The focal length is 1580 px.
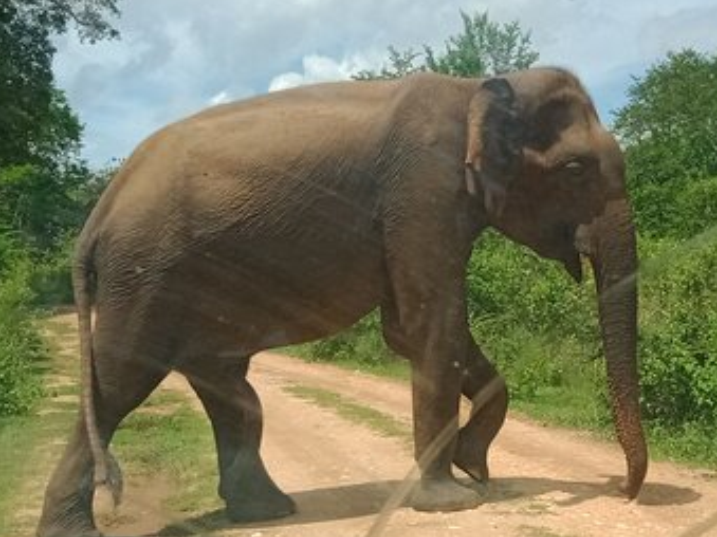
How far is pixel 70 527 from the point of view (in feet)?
27.7

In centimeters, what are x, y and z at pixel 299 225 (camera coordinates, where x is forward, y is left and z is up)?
(898, 33, 24)

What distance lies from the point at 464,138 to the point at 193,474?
10.5ft

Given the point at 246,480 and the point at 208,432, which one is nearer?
the point at 246,480

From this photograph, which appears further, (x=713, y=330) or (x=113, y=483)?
(x=713, y=330)

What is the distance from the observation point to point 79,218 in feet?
66.5

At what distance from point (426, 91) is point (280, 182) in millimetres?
1071

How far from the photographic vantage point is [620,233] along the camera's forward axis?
9.47 m

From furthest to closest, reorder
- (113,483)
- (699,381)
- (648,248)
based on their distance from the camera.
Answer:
(648,248), (699,381), (113,483)

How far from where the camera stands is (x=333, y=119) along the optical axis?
911cm

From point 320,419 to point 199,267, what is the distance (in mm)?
5165

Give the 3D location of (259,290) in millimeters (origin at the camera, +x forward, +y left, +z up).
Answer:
(9012, 565, -127)

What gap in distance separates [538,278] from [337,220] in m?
7.39

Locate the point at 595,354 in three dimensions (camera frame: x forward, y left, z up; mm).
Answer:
(14595, -2186, -790)

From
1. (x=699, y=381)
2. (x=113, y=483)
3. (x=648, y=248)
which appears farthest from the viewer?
(x=648, y=248)

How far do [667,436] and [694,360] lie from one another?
719 mm

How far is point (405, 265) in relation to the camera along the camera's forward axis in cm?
905

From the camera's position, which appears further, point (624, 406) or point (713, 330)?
point (713, 330)

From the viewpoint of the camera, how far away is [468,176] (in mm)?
9185

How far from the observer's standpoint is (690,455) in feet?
37.6

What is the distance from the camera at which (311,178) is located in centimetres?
898

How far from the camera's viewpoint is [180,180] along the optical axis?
8801mm

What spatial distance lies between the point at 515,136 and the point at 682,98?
634 inches
